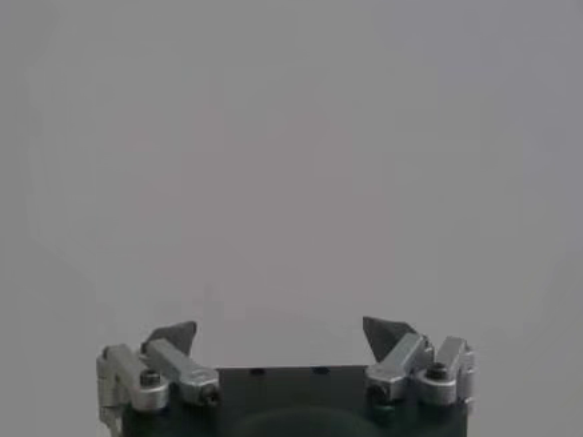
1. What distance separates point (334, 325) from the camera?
0.41m
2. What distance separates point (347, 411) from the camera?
0.14m
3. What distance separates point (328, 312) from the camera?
0.42m
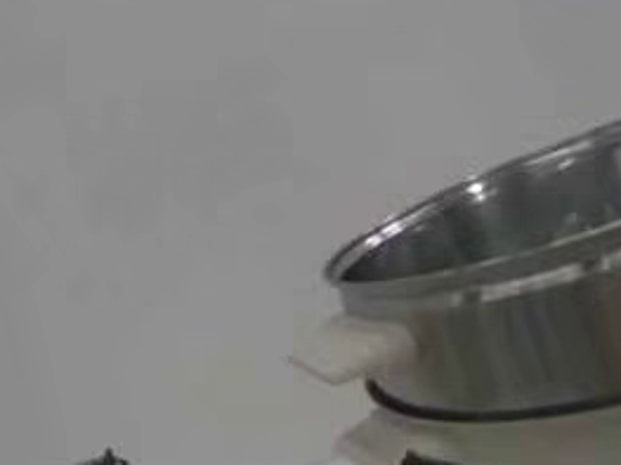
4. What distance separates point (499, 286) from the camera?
0.34m
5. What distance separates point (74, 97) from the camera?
0.66m
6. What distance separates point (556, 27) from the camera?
0.80m
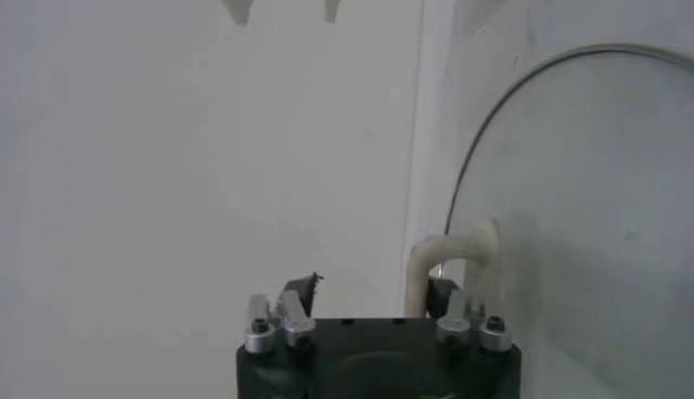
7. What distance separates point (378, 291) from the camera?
0.55m
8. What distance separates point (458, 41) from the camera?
0.36m
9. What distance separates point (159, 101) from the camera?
0.50m
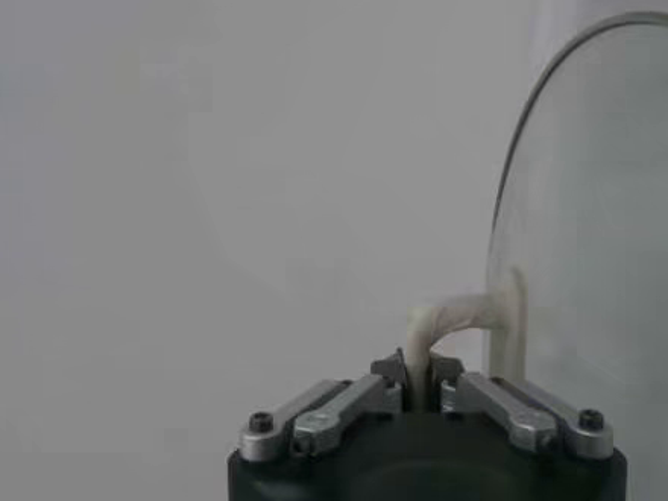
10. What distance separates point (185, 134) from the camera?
0.53m
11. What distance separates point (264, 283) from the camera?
0.55m
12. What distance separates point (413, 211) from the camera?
0.52m
